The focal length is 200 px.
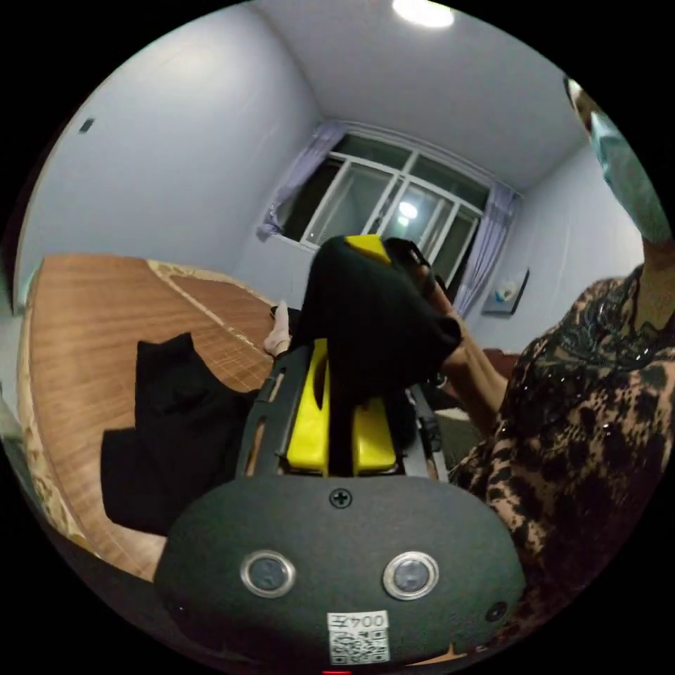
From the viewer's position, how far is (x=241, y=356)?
2.509 feet

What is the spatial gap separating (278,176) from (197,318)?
8.629ft

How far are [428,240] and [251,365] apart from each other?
8.617ft

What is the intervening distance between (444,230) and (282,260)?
88.94 inches

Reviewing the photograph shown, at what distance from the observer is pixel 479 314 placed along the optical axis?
211.1 cm

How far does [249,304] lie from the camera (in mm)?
1407

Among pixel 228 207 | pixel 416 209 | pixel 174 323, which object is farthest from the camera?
pixel 416 209

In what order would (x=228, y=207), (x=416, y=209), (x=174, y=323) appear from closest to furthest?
(x=174, y=323) → (x=228, y=207) → (x=416, y=209)

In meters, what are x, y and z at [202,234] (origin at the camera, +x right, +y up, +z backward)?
(-1.585, 1.241, -1.734)

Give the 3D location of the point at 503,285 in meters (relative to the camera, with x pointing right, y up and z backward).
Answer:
(1.806, 0.636, -1.697)

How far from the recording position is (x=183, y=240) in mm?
1545

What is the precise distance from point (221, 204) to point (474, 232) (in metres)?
3.25

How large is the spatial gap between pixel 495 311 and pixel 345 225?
2.19 m

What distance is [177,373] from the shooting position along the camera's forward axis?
1.552ft

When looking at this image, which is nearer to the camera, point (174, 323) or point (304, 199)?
point (174, 323)

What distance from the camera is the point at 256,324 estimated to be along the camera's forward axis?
3.775 feet

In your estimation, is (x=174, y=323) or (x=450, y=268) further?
(x=450, y=268)

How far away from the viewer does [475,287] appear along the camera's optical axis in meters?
2.08

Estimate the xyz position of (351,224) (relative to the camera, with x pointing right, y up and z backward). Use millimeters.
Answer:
(143, 1644, -2467)

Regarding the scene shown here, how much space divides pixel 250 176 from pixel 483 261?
10.138 ft

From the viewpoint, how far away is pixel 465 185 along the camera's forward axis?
1.97 metres

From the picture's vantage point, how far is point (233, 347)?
2.593 ft
